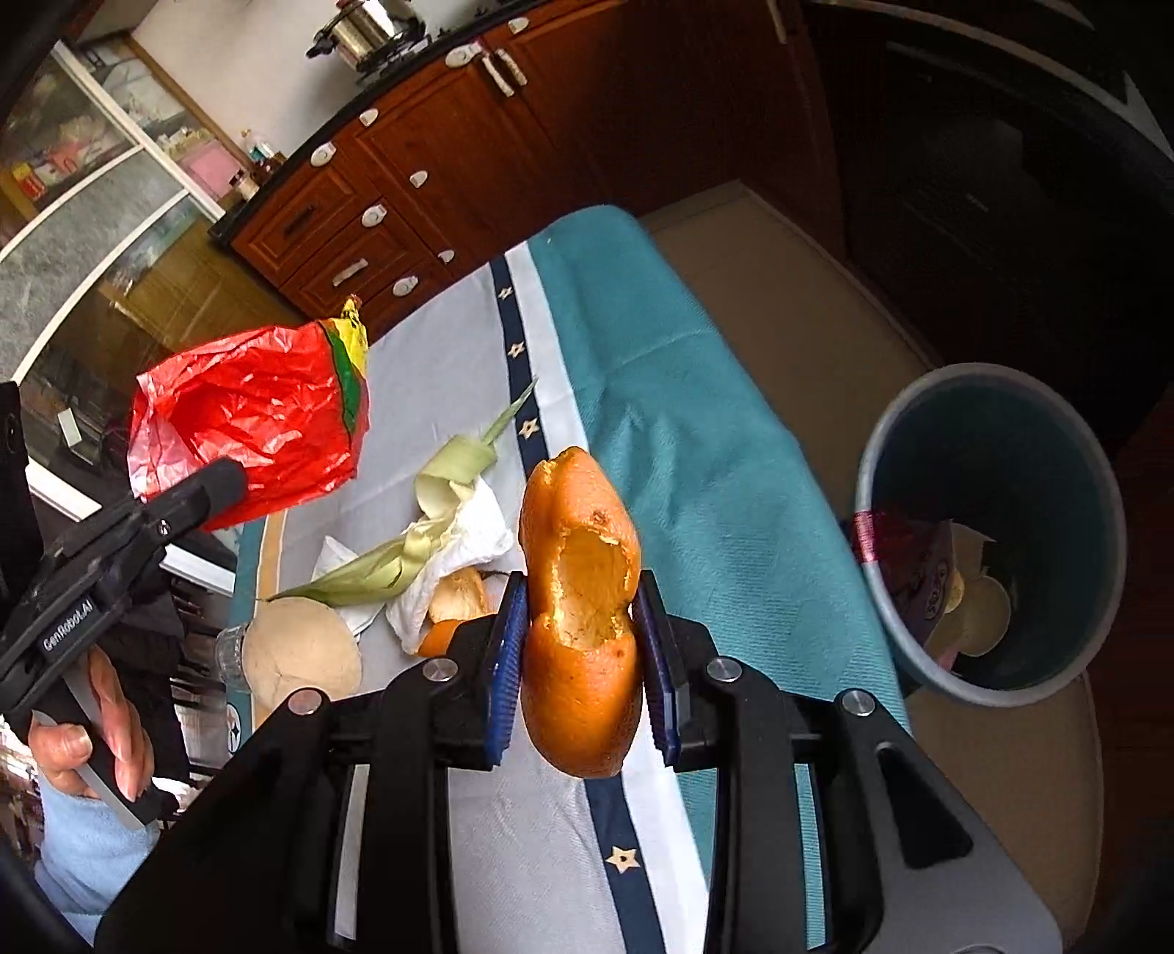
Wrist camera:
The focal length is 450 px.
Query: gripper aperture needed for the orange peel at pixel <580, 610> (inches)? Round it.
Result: 1 inch
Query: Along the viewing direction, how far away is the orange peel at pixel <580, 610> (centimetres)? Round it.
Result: 10 centimetres
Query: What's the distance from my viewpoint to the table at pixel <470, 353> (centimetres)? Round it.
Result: 39 centimetres
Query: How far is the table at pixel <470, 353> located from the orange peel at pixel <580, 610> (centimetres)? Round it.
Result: 34 centimetres
